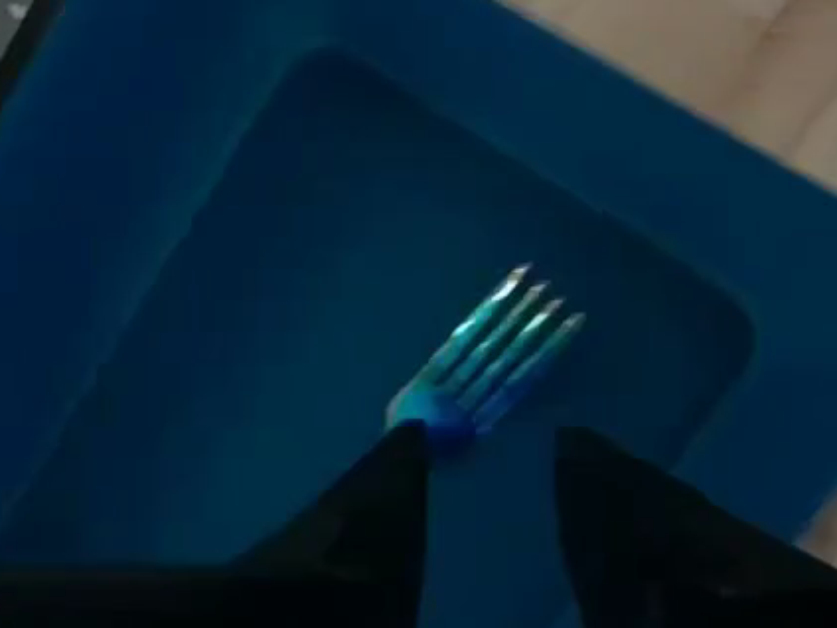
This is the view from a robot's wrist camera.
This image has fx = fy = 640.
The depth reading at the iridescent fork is 183 mm.
